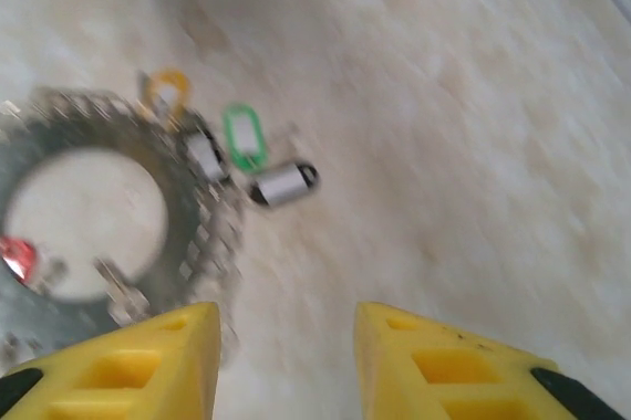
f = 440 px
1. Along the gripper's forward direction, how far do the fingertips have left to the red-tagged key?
Around 11.6 centimeters forward.
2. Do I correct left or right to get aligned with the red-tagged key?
Looks like left.
